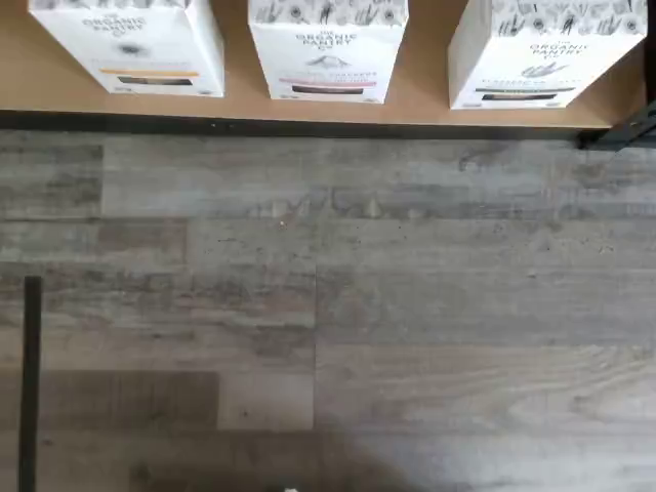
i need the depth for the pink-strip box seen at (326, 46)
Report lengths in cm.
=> It's about 50.9 centimetres away.
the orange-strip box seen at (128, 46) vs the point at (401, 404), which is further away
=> The point at (401, 404) is the more distant one.
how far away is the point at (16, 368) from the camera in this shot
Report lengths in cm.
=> The depth is 69.3 centimetres.
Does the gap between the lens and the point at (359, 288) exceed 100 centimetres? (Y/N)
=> N
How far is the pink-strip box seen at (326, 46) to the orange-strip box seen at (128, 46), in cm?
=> Around 17.2 centimetres, point to point.
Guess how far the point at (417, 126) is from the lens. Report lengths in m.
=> 0.667 metres.
